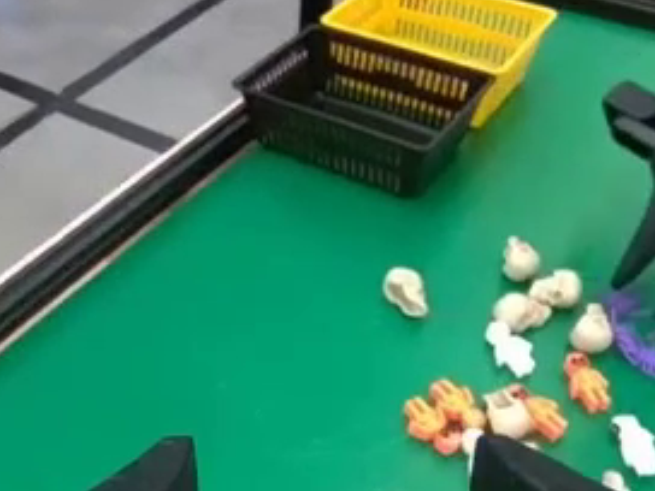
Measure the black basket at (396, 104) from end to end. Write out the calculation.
True size ~ 15.4 cm
Opposite edges: (256, 66), (459, 141)
Size in the image = sqrt((459 - 256)**2 + (141 - 66)**2) = 216 px
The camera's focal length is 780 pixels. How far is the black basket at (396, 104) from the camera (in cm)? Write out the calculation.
Distance = focal length * true size / size in the image = 780 * 15.4 / 216 = 55.6 cm
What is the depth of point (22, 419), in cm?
40.4
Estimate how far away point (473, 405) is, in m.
0.397
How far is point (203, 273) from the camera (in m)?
0.476
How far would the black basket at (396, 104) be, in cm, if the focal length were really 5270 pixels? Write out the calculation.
Distance = focal length * true size / size in the image = 5270 * 15.4 / 216 = 375.7 cm
